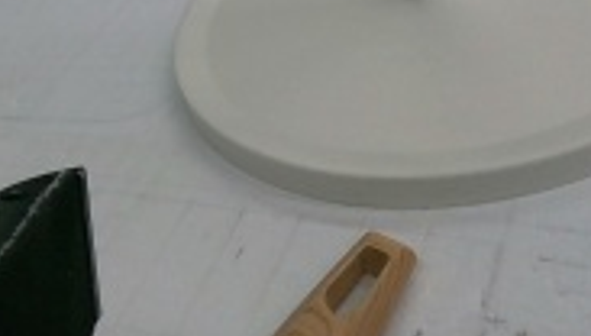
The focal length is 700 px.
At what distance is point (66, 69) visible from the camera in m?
0.303

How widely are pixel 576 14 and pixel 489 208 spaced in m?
0.081

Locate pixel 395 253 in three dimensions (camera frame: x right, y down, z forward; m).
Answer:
(0.026, 0.022, 0.181)

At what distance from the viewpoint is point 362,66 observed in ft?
0.784

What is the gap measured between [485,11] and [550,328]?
0.122 meters

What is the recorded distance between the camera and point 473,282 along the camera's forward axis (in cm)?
18.1

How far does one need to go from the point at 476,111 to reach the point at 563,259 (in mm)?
52

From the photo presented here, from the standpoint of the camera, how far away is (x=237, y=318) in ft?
0.624

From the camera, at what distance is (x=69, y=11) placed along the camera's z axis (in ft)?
1.133

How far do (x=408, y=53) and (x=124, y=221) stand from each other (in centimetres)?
11.0

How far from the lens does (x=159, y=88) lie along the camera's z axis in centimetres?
27.7

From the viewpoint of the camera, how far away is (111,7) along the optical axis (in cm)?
33.6

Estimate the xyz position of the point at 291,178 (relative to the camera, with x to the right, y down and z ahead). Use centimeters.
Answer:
(-0.1, 0.4, 21.4)

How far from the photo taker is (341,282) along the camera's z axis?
0.579ft

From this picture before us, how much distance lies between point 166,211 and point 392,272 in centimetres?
8.4

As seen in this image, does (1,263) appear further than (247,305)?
No

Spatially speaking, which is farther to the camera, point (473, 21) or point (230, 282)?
point (473, 21)

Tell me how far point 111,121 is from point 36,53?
0.261 feet

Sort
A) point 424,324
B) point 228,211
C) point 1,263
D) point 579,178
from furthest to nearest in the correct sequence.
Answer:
point 228,211, point 579,178, point 424,324, point 1,263

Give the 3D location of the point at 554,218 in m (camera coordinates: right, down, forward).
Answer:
(0.070, 0.014, 0.190)

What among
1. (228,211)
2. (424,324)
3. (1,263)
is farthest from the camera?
(228,211)

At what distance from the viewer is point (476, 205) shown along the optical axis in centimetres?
19.9
